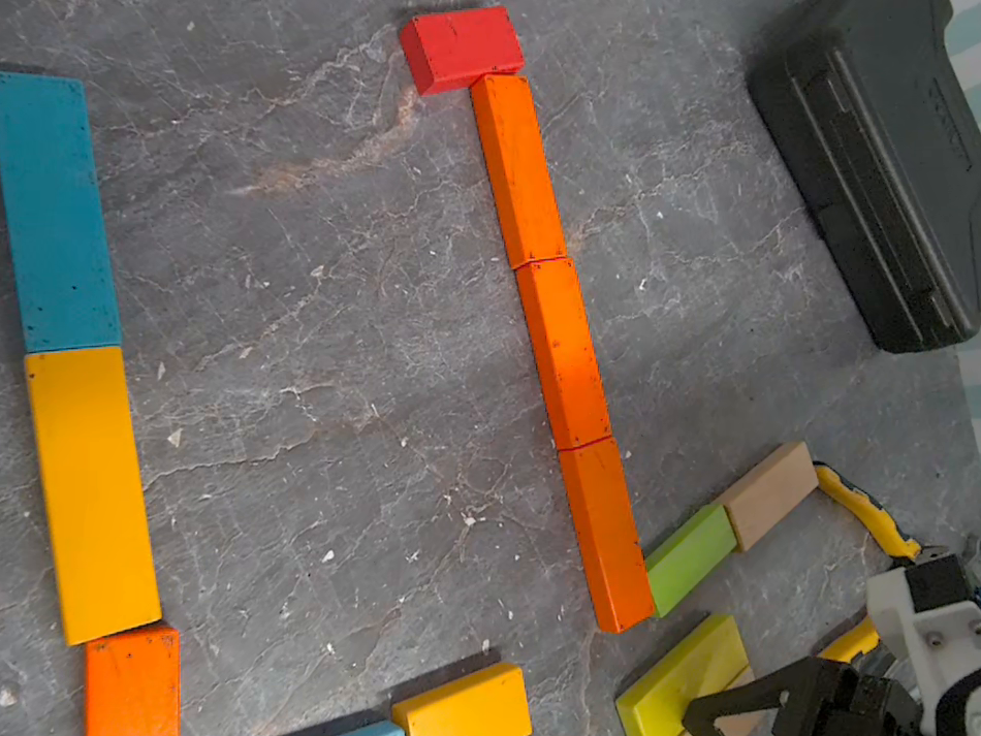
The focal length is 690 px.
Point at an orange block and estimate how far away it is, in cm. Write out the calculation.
Location: (547, 281)
Edge pixels: (544, 262), (585, 444)
Apparent size = sqrt((585 - 544)^2 + (444 - 262)^2) = 187 px
True size: about 8.8 cm
Distance = focal length * true size / apparent size = 690 * 8.8 / 187 = 32.5 cm
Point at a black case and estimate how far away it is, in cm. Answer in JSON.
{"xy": [919, 199], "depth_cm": 45.8}
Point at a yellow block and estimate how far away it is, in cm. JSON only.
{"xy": [100, 539], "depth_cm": 23.0}
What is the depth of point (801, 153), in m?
0.479
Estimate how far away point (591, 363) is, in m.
0.354
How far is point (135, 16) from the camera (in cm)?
27.0
